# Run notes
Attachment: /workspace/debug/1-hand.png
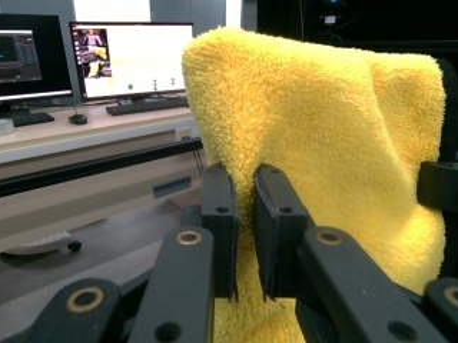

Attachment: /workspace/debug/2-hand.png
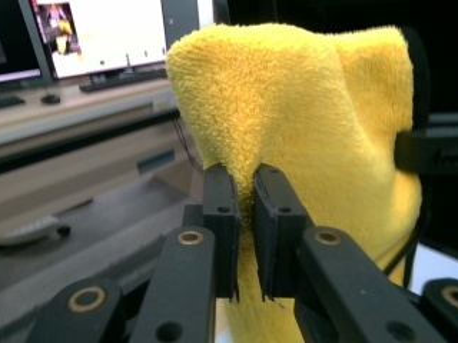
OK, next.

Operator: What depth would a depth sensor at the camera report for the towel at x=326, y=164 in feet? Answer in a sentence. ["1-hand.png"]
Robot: The towel at x=326, y=164 sits about 0.4 ft away.
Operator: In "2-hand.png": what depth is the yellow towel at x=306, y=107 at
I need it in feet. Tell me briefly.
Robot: Looks like 0.4 ft.
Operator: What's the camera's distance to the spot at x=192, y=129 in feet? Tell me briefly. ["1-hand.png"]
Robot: 4.8 ft.
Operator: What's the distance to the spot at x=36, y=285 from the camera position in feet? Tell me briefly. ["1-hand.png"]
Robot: Roughly 4.5 ft from the viewpoint.
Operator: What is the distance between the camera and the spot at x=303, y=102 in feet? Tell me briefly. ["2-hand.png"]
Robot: About 0.4 ft.
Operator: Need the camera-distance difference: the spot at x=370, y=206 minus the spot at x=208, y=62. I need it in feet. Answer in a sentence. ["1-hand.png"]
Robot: The spot at x=370, y=206 is 0.2 ft farther back.
